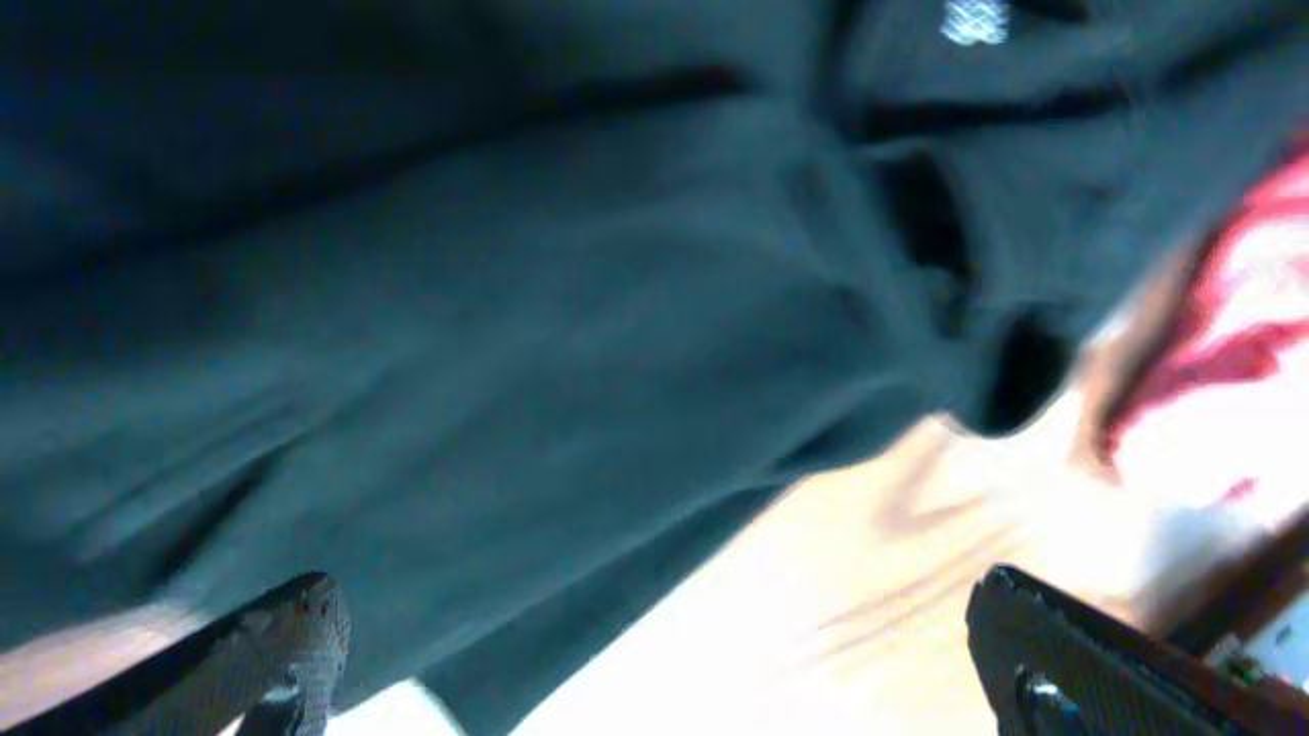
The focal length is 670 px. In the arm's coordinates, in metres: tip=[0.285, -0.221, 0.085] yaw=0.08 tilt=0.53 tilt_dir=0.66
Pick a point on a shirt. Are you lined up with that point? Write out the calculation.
Shirt: at (512, 307)
Going straight down, the gripper lands at: (501, 438)
Offset right in the image ≈ 0.004 m
Offset up in the image ≈ 0.036 m
Image right, in the arm's axes = (cos(yaw), sin(yaw)) = (cos(0.08), sin(0.08)) = (0.997, 0.080)
Image up, in the arm's axes = (-sin(yaw), cos(yaw)) = (-0.080, 0.997)
Move = offset right × image right + offset up × image up = 0.004 × (0.997, 0.080) + 0.036 × (-0.080, 0.997) = (0.001, 0.036) m
New position = tip + move = (0.285, -0.221) + (0.001, 0.036) = (0.286, -0.185) m
Length of the move = √(0.001² + 0.036²) = 0.036 m
Lined up (within 0.02 m)? 0.036 ≥ 0.02, so no
